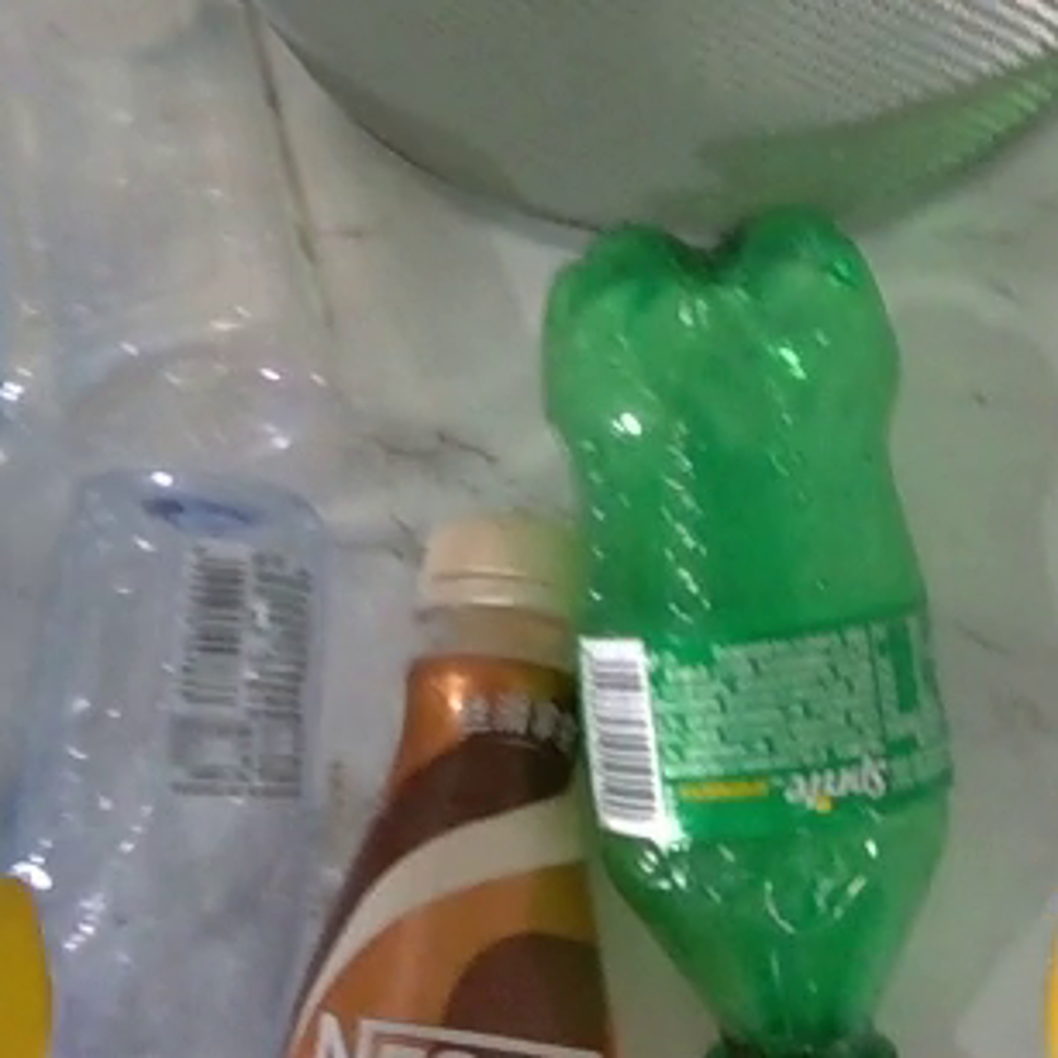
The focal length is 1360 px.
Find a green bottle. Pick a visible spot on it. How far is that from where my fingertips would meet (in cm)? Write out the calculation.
Where the fingertips would meet: pixel (549, 958), depth ≈ 9.3 cm
Green bottle: pixel (749, 597), depth ≈ 21.1 cm
Ahead = object depth − fingertip depth = 21.1 − 9.3 = 11.8 cm
Right of the fingertips ≈ 3.2 cm
Down from the fingertips ≈ -1.1 cm
Straight-line distance = √(ahead² + right² + down²) = √(11.8² + 3.2² + (-1.1)²) = 12.3 cm
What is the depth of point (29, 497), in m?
0.287
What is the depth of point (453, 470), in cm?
28.5
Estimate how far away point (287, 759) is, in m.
0.242
